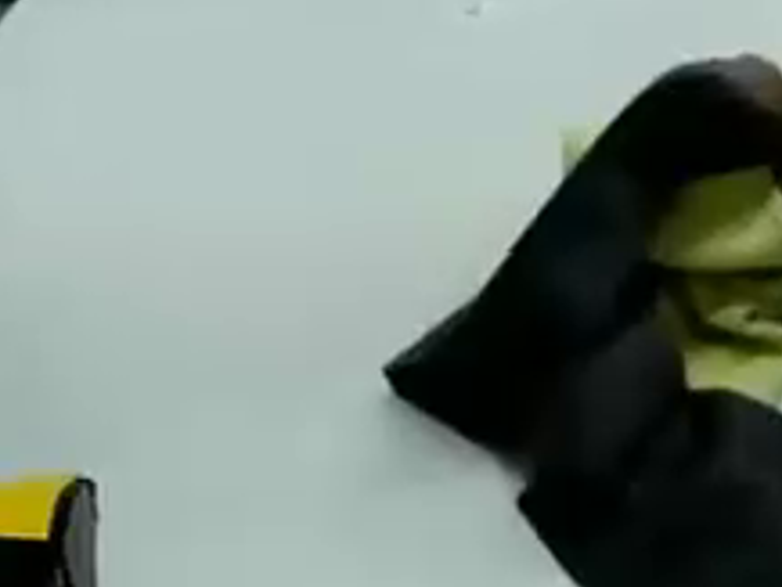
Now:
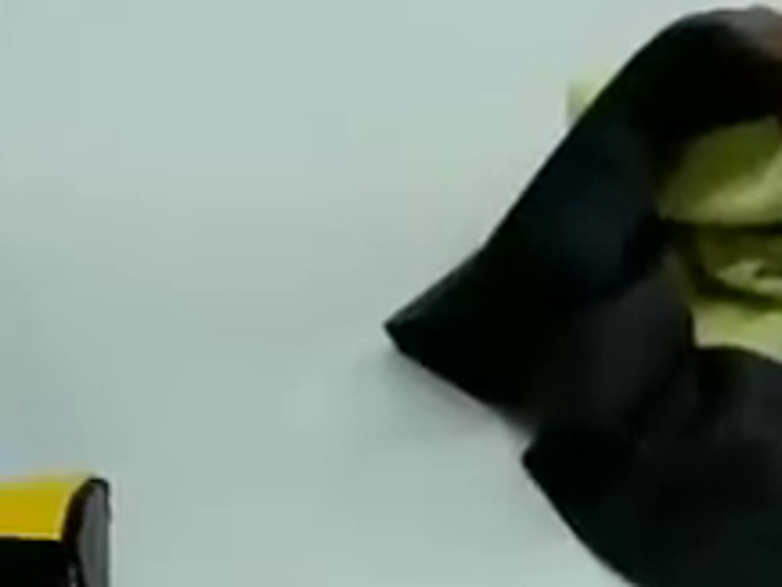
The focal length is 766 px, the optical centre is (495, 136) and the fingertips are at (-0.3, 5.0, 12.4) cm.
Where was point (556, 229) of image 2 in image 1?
[551, 275]
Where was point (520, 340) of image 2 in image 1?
[516, 386]
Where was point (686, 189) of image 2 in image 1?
[678, 235]
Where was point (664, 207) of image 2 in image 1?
[657, 253]
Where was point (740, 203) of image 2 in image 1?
[732, 248]
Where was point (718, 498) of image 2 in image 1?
[710, 538]
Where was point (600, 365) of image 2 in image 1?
[593, 410]
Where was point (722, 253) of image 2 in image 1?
[714, 298]
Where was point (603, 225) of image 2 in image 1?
[596, 272]
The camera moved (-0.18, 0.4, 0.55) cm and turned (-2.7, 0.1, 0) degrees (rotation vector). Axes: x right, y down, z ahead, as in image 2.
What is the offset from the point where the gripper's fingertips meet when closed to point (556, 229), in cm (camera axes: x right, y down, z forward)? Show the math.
Same point in image 1: (551, 275)
Lens distortion: small
Corrected for the turn = (551, 275) rotated by (2.7, -0.1, 0) degrees = (549, 238)
Parallax in y = 238 - 229 = 9 px, too small to triangulate
Depth ≈ 21.9 cm
Right of the camera = (x - centre x) * depth / focal length = (556 - 495) * 21.9 / 766 = 1.7 cm
Down from the camera = (y - centre y) * depth / focal length = (229 - 136) * 21.9 / 766 = 2.7 cm
Offset = (right, down, depth) - fingertips = (1.7, 2.7, 21.9) - (-0.3, 5.0, 12.4) = (2.0, -2.3, 9.5) cm
Would closing now pinch that exact spot? no
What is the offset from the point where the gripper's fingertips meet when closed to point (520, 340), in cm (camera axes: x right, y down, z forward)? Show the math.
Same point in image 1: (516, 386)
Lens distortion: small
Corrected for the turn = (516, 386) rotated by (2.7, -0.1, 0) degrees = (514, 347)
Parallax in y = 347 - 340 = 7 px, too small to triangulate
Depth ≈ 23.1 cm
Right of the camera ≈ 0.8 cm
Down from the camera ≈ 6.3 cm
Offset = (right, down, depth) - fingertips = (0.8, 6.3, 23.1) - (-0.3, 5.0, 12.4) = (1.1, 1.3, 10.7) cm
Would closing now pinch that exact spot? no
